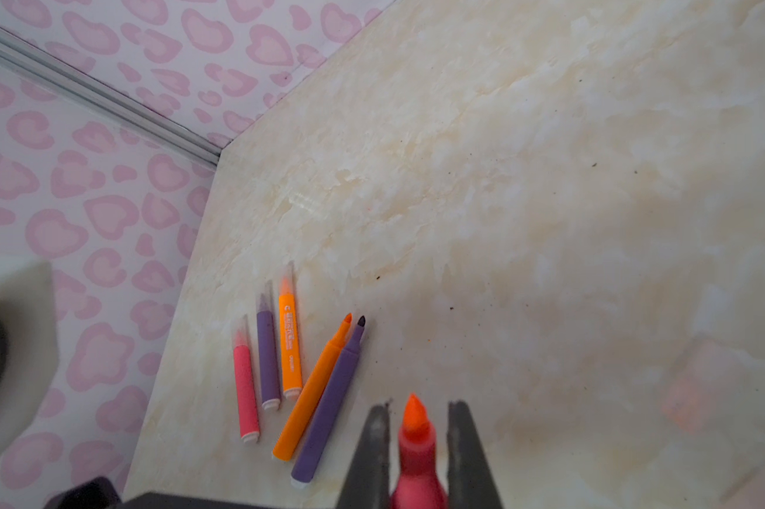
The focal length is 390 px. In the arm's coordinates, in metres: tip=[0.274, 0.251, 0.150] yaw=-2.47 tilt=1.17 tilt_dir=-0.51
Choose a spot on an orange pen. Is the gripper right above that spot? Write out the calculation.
Orange pen: pixel (321, 372)
Going straight down, the gripper lands at: (409, 429)
Error right in the image ≈ -0.211 m
Error up in the image ≈ 0.054 m
Image right, in the arm's axes = (cos(yaw), sin(yaw)) = (cos(-2.47), sin(-2.47)) = (-0.783, -0.622)
Image up, in the arm's axes = (-sin(yaw), cos(yaw)) = (0.622, -0.783)
Move = error right * image right + error up * image up = -0.211 * (-0.783, -0.622) + 0.054 * (0.622, -0.783) = (0.199, 0.089) m
Goal = tip + move = (0.274, 0.251) + (0.199, 0.089) = (0.473, 0.340) m
Distance to move = sqrt(0.199^2 + 0.089^2) = 0.218 m
Lined up (within 0.02 m)? 0.218 >= 0.02, so no
